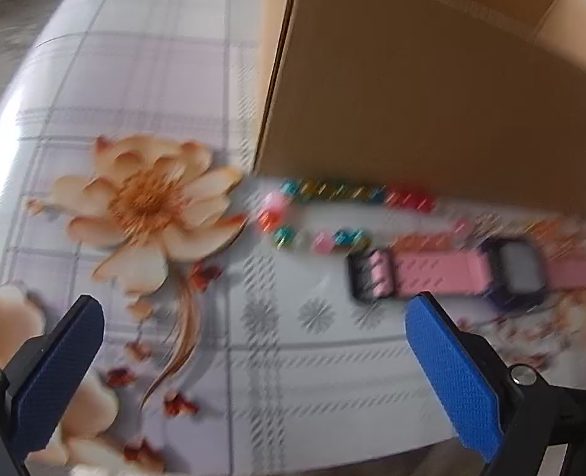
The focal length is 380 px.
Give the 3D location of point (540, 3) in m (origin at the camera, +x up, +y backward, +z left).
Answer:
(0.238, -0.286, -0.277)

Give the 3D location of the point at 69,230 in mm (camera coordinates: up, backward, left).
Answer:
(1, -155, 103)

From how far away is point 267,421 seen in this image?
144 mm

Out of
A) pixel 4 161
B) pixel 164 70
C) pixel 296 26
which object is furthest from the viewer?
pixel 164 70

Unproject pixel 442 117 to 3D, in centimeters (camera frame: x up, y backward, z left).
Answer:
(5.0, -15.0, -6.6)

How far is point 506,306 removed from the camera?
7.12 inches

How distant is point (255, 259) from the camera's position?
0.577 feet

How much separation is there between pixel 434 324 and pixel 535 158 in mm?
145

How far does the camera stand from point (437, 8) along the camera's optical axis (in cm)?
10.0

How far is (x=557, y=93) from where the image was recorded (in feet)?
0.436

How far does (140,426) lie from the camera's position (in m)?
0.129

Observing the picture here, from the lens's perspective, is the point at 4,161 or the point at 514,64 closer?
the point at 514,64

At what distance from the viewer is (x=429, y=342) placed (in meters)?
0.101

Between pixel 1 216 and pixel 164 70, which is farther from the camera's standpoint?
pixel 164 70

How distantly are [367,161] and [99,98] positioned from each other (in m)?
0.158

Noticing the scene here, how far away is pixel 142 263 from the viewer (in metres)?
0.159

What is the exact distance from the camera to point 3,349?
12.2cm

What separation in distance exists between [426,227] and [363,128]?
8.0 centimetres

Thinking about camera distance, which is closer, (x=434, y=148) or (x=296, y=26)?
(x=296, y=26)

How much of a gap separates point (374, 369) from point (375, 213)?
0.272 feet

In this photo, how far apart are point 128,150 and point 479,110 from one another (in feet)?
0.569

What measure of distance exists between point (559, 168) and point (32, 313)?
294 mm

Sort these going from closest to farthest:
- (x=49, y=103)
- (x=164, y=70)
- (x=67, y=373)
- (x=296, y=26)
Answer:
(x=67, y=373)
(x=296, y=26)
(x=49, y=103)
(x=164, y=70)
